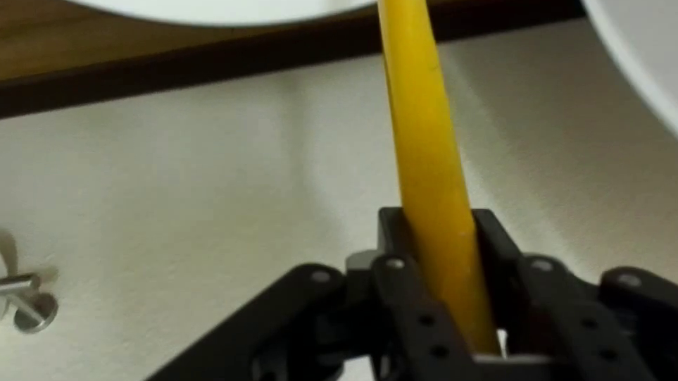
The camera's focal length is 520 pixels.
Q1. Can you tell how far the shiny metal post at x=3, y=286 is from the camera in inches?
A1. Approx. 22.5 inches

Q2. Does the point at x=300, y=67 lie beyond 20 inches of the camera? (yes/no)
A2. Yes

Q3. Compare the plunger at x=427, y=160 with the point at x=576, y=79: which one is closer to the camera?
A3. The plunger at x=427, y=160

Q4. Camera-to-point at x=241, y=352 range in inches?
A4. Approx. 3.7 inches

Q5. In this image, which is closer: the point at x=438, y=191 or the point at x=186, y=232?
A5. The point at x=438, y=191

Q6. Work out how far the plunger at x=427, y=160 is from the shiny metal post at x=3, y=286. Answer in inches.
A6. Approx. 22.8 inches

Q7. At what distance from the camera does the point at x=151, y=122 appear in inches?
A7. Approx. 32.5 inches

